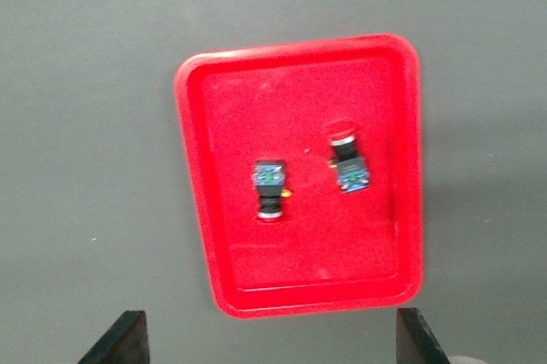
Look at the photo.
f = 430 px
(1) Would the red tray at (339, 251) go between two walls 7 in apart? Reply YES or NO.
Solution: NO
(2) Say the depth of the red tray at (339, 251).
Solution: 21.8 in
